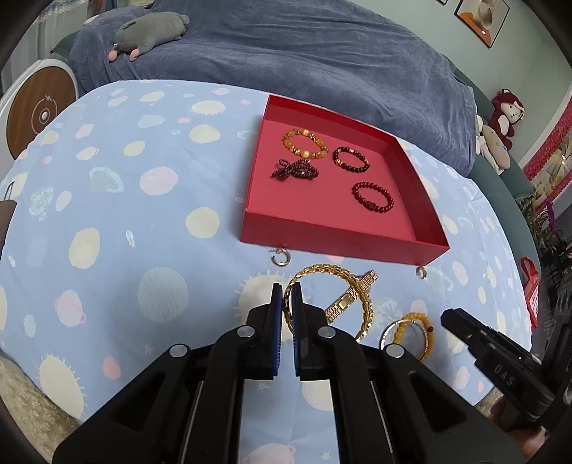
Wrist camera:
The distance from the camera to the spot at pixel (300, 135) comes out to thirteen inches.
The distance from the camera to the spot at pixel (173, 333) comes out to six inches.
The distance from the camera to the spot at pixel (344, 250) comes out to eight inches.
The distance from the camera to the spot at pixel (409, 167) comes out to twelve inches.
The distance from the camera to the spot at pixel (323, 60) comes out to thirty-four inches.
